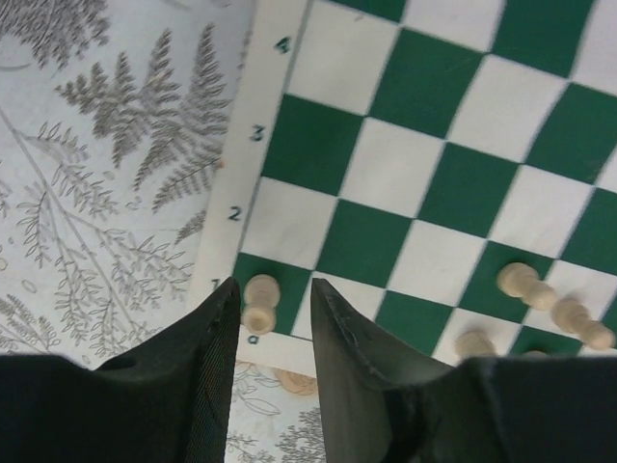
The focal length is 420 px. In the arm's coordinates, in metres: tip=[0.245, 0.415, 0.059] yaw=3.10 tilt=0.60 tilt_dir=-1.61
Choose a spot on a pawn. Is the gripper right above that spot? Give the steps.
Pawn: at (261, 291)
Where the gripper would land: (277, 246)
Error right in the image ≈ -0.007 m
Error up in the image ≈ -0.018 m
Image right, in the arm's axes = (cos(yaw), sin(yaw)) = (cos(3.10), sin(3.10)) = (-0.999, 0.042)
Image up, in the arm's axes = (-sin(yaw), cos(yaw)) = (-0.042, -0.999)
Move = error right × image right + error up × image up = -0.007 × (-0.999, 0.042) + (-0.018) × (-0.042, -0.999) = (0.008, 0.018) m
Goal = tip + move = (0.245, 0.415) + (0.008, 0.018) = (0.253, 0.433) m
Distance to move = √(0.008² + 0.018²) = 0.01970 m
Lined up (within 0.02 m)? 0.01970 < 0.02, so yes
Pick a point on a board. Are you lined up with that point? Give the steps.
Board: at (454, 145)
Where the gripper would land: (277, 246)
Error right in the image ≈ 0.077 m
Error up in the image ≈ 0.046 m
Image right, in the arm's axes = (cos(yaw), sin(yaw)) = (cos(3.10), sin(3.10)) = (-0.999, 0.042)
Image up, in the arm's axes = (-sin(yaw), cos(yaw)) = (-0.042, -0.999)
Move = error right × image right + error up × image up = 0.077 × (-0.999, 0.042) + 0.046 × (-0.042, -0.999) = (-0.079, -0.043) m
Goal = tip + move = (0.245, 0.415) + (-0.079, -0.043) = (0.166, 0.372) m
Distance to move = √((-0.079)² + (-0.043)²) = 0.090 m
Lined up (within 0.02 m)? 0.090 ≥ 0.02, so no
